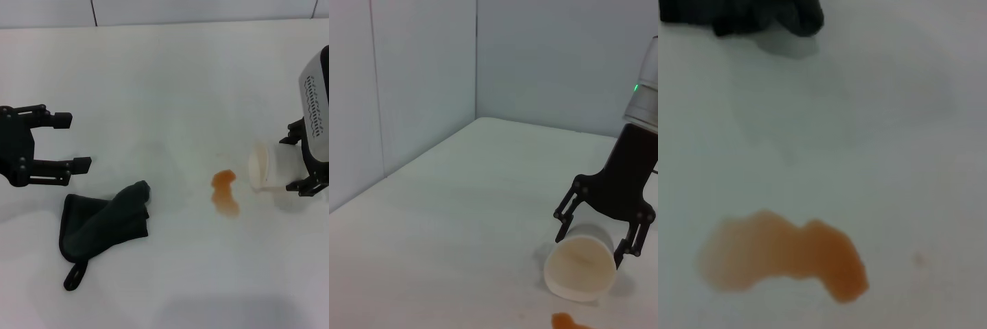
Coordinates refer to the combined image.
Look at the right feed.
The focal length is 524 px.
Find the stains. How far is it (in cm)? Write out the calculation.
Pixel: (781, 254)
Edges: (704, 246), (862, 262)
Apparent span = sqrt((862 - 704)^2 + (262 - 246)^2) = 159 px
Actual span: about 7.1 cm
Distance from the camera = focal length * actual span / apparent span = 524 * 7.1 / 159 = 23.4 cm
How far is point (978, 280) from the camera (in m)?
0.24
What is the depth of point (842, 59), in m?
0.27
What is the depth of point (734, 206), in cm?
22.4
